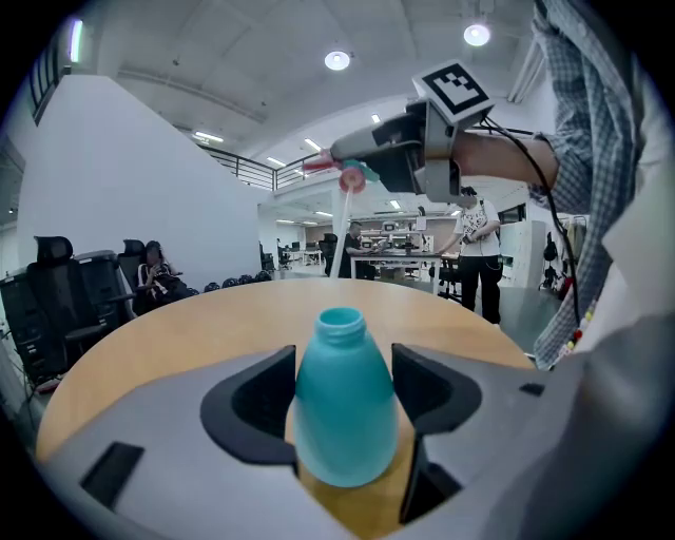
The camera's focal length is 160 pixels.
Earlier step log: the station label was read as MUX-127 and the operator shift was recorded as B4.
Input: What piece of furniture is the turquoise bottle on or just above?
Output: The turquoise bottle is at the round wooden table.
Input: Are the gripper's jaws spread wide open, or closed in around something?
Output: The gripper's jaws are closed in around the turquoise bottle.
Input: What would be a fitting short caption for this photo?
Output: Gripper at a turquoise bottle
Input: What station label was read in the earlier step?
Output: The station label was read as MUX-127.
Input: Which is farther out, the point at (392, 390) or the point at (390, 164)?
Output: point at (390, 164)
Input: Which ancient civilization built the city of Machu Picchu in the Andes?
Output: Machu Picchu was built by the Inca civilization.
